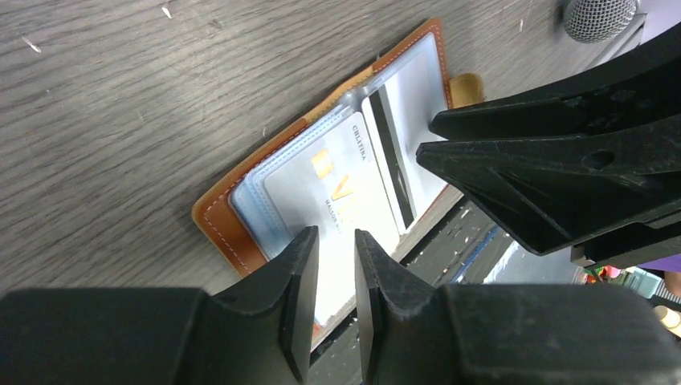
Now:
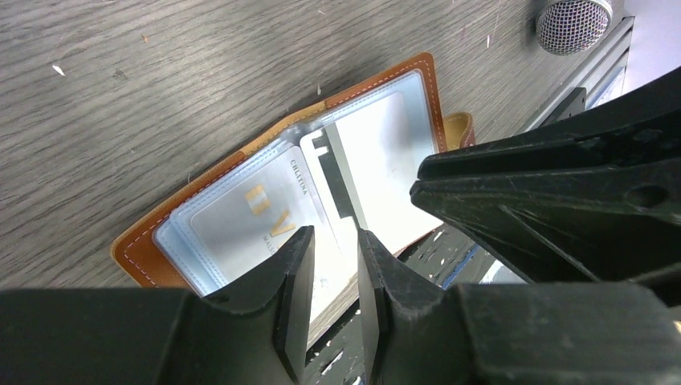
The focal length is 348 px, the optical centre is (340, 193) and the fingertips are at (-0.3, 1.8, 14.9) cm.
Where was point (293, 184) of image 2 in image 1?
[354, 150]
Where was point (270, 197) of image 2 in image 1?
[333, 162]
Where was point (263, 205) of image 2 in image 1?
[327, 169]
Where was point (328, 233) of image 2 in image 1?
[381, 196]
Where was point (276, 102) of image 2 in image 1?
[342, 64]
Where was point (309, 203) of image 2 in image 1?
[367, 168]
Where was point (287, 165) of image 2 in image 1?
[350, 131]
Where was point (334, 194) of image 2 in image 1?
[388, 160]
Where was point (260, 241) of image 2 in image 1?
[323, 204]
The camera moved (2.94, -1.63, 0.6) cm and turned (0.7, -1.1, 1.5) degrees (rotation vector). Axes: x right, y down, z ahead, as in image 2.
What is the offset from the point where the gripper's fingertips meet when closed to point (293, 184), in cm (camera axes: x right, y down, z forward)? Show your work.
Match in image 1: (354, 150)
Lens distortion: small
With the camera's turn undone = (354, 150) rotated by (-0.7, 1.1, -1.5) degrees = (360, 154)
Parallax in x = 360 - 293 = 67 px
Pixels from centre = 360 - 340 = 20 px
Depth = (focal length * move right - pixels from centre * move ahead) / parallax = (348 * 2.94 - 20 * 0.6) / 67 = (1023.12 - 12) / 67 = 1011.12 / 67 = 15.1 cm
Right of the camera = (x - centre x) * depth / focal length = (293 - 340) * 15.1 / 348 = -2.0 cm
Down from the camera = (y - centre y) * depth / focal length = (184 - 193) * 15.1 / 348 = -0.4 cm
Offset = (right, down, depth) - fingertips = (-2.0, -0.4, 15.1) - (-0.3, 1.8, 14.9) = (-1.7, -2.2, 0.2) cm
Between the fingers? no
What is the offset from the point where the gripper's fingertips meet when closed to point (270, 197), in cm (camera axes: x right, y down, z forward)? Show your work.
Match in image 1: (333, 162)
Lens distortion: small
With the camera's turn undone = (333, 162) rotated by (-0.7, 1.1, -1.5) degrees = (339, 166)
Parallax in x = 339 - 270 = 69 px
Pixels from centre = 339 - 340 = -1 px
Depth = (focal length * move right - pixels from centre * move ahead) / parallax = (348 * 2.94 - (-1) * 0.6) / 69 = (1023.12 - (-0.6)) / 69 = 1023.72 / 69 = 14.8 cm
Right of the camera = (x - centre x) * depth / focal length = (270 - 340) * 14.8 / 348 = -3.0 cm
Down from the camera = (y - centre y) * depth / focal length = (197 - 193) * 14.8 / 348 = 0.2 cm
Offset = (right, down, depth) - fingertips = (-3.0, 0.2, 14.8) - (-0.3, 1.8, 14.9) = (-2.7, -1.6, -0.1) cm
Between the fingers? maybe
